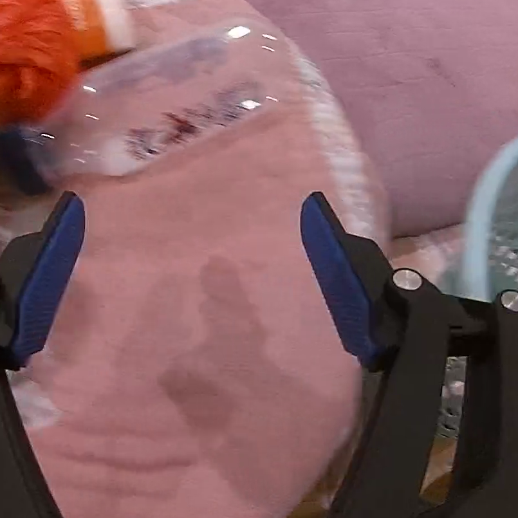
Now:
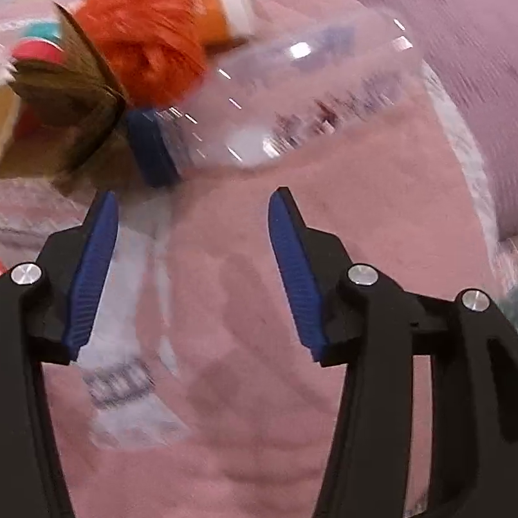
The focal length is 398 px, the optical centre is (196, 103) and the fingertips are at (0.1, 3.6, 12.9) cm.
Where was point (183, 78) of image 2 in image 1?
[53, 94]
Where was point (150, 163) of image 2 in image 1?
[23, 174]
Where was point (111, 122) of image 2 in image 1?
out of view
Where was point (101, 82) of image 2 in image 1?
out of view
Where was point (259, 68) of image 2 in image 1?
[124, 81]
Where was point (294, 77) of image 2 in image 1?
[161, 88]
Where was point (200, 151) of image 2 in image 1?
[66, 162]
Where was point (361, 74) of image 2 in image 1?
[216, 87]
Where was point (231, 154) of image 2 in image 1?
[97, 163]
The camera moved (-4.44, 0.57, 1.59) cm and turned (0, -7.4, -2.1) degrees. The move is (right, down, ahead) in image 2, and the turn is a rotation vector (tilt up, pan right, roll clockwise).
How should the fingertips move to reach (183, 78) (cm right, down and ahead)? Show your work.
Same point in image 1: (53, 94)
Lens distortion: too large to triangulate
Estimated depth ≈ 20.7 cm
Right of the camera = (x - centre x) × depth / focal length = (183 - 196) × 20.7 / 398 = -0.7 cm
Down from the camera = (y - centre y) × depth / focal length = (78 - 103) × 20.7 / 398 = -1.3 cm
From the fingertips = (right, down, depth) - fingertips = (-0.7, -1.3, 20.7) - (0.1, 3.6, 12.9) = (-0.8, -4.9, 7.8) cm
Would the fingertips close on that exact spot? no
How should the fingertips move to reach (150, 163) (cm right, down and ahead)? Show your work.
Same point in image 1: (23, 174)
Lens distortion: too large to triangulate
Estimated depth ≈ 18.4 cm
Right of the camera = (x - centre x) × depth / focal length = (150 - 196) × 18.4 / 398 = -2.1 cm
Down from the camera = (y - centre y) × depth / focal length = (163 - 103) × 18.4 / 398 = 2.8 cm
From the fingertips = (right, down, depth) - fingertips = (-2.1, 2.8, 18.4) - (0.1, 3.6, 12.9) = (-2.2, -0.8, 5.5) cm
Would the fingertips close on that exact spot? no
